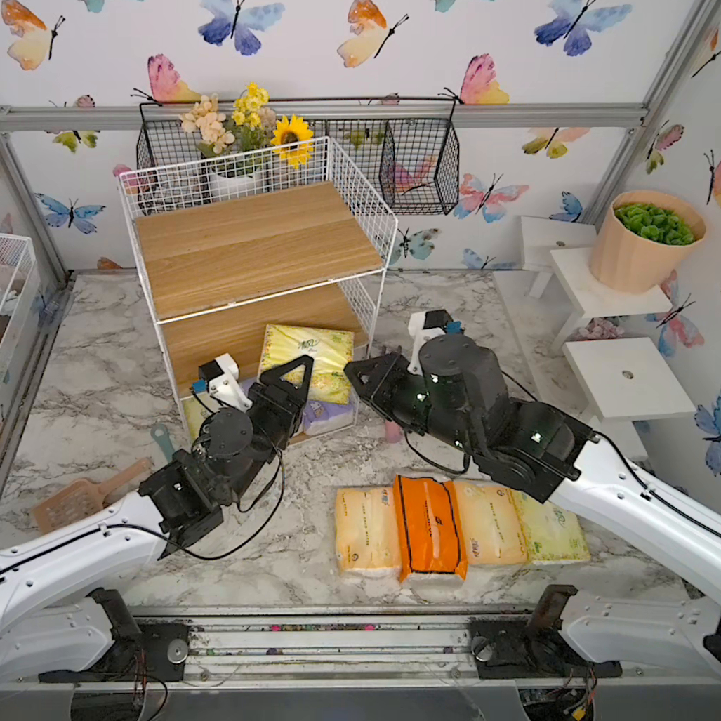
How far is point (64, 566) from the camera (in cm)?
47.5
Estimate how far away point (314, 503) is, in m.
0.89
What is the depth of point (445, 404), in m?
0.52
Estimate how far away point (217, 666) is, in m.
0.74
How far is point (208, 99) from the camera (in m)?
0.85
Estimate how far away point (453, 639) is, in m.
0.77
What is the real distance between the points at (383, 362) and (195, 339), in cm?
31.9
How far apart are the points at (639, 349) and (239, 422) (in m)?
0.74
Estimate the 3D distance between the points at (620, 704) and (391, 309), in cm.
74.3
